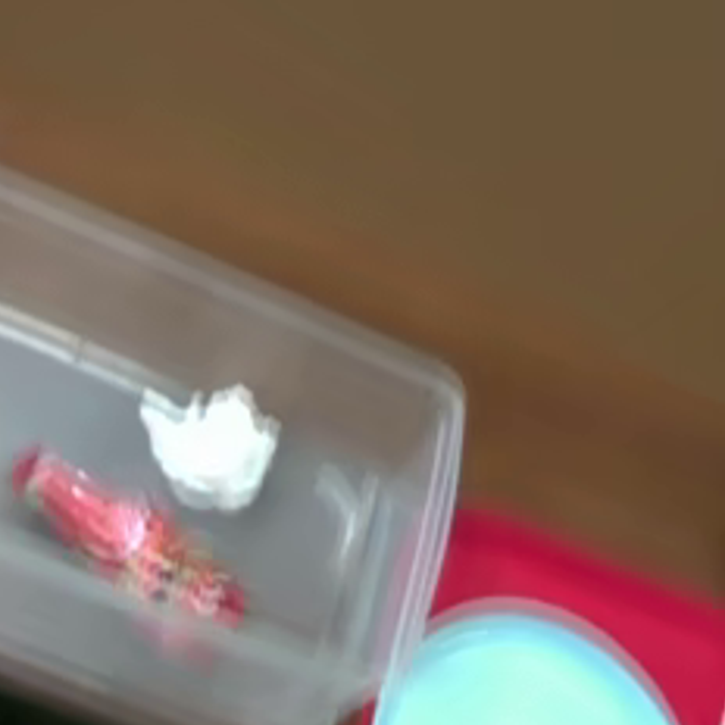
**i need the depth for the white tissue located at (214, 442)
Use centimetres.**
52.4 centimetres from the camera.

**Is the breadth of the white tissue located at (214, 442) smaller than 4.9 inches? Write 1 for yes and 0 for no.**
1

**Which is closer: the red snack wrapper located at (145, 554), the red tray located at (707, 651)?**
the red snack wrapper

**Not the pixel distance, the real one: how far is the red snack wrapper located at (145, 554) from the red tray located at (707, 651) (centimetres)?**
roughly 34.3 centimetres

